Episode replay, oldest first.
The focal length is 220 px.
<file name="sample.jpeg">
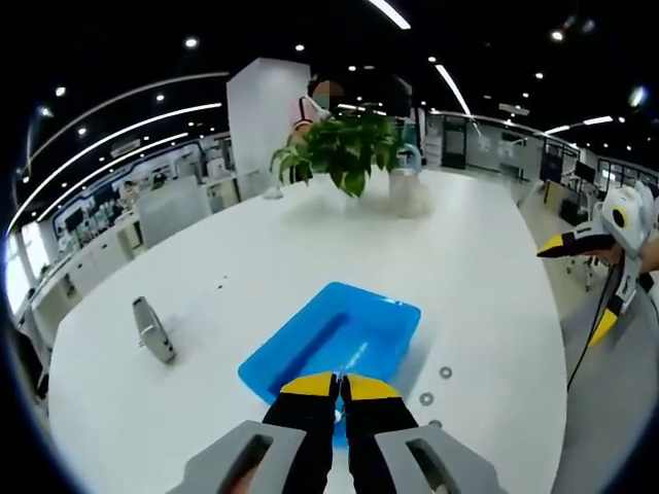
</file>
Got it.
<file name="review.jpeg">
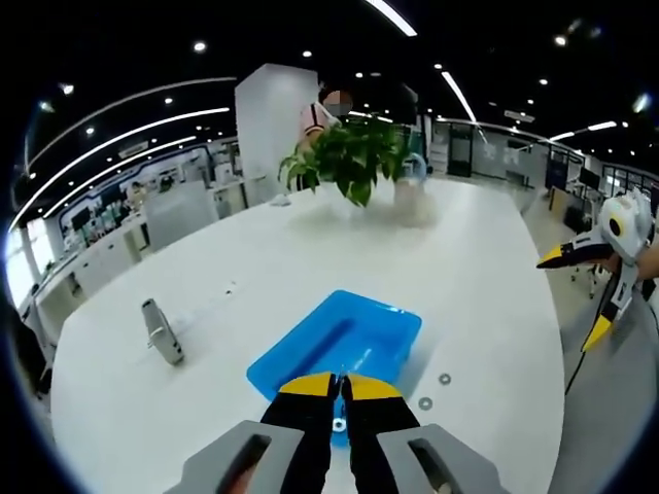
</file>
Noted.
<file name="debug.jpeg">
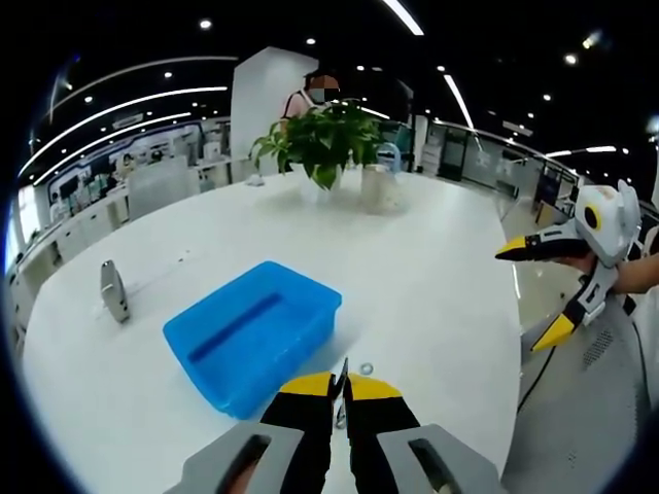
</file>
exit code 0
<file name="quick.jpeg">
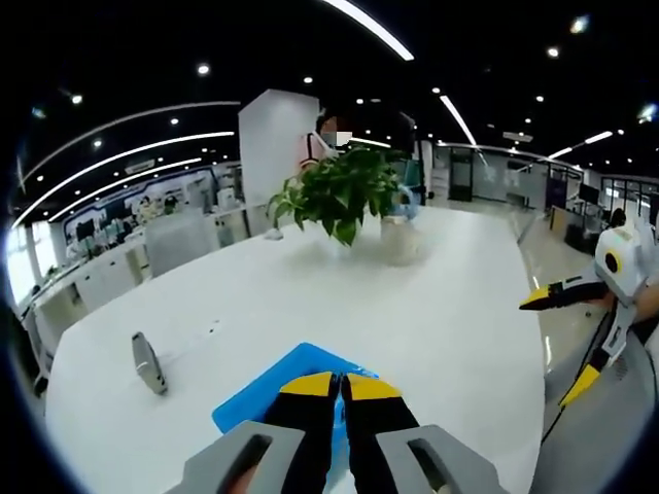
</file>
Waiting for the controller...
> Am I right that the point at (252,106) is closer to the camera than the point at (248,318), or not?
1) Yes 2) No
2)
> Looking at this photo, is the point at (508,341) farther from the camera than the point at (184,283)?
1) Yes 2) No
2)
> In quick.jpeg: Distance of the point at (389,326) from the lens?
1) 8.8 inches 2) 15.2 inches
2)
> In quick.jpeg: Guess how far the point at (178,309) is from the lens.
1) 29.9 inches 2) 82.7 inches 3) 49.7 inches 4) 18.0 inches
4)
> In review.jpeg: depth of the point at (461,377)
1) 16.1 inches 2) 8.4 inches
2)
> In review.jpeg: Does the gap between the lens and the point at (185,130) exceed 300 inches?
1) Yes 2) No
2)
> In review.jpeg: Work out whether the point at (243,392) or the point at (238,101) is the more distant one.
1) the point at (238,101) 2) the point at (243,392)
1)
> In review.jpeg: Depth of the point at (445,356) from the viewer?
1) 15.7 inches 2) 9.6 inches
2)
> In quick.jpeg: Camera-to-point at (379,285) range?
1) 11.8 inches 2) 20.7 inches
2)
